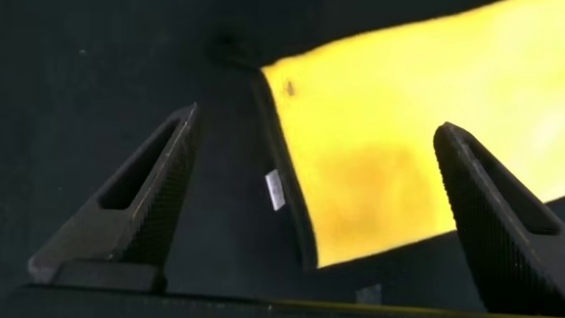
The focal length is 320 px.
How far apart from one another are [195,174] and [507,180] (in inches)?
6.68

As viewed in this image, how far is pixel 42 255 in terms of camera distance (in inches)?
2.61

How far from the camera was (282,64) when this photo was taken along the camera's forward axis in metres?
0.190

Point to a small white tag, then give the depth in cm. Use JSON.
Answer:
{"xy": [274, 192], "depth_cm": 21.1}

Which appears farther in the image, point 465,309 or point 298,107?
point 465,309

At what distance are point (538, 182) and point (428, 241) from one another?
8.0cm

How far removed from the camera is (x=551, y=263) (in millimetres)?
71

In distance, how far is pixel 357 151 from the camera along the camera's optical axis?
190 mm

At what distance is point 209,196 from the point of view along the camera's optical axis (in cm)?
20.9

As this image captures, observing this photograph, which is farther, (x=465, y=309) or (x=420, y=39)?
(x=465, y=309)

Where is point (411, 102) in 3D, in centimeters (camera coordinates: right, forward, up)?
(8.1, 19.6, 3.6)

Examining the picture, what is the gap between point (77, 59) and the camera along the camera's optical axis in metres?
0.203

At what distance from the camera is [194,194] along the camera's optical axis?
208 millimetres

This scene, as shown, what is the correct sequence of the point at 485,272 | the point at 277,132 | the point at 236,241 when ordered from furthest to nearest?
1. the point at 236,241
2. the point at 277,132
3. the point at 485,272

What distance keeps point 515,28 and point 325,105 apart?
139 millimetres

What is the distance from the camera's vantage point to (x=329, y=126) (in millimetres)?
188

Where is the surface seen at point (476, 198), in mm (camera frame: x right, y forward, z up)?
(58, 94, -12)

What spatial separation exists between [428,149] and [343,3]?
118mm
